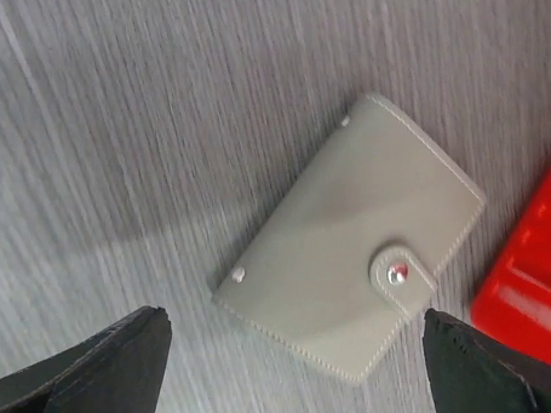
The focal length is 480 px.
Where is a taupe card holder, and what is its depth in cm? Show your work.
Position in the image: (350, 252)
Edge pixels: (285, 346), (434, 143)
Size in the image = sqrt((434 - 285)**2 + (346 - 143)**2) = 252 px
Physical size ~ 10.4 cm
Depth = focal length * physical size / size in the image = 480 * 10.4 / 252 = 19.8 cm
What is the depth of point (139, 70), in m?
0.17
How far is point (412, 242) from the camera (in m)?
0.20
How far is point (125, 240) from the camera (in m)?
0.18
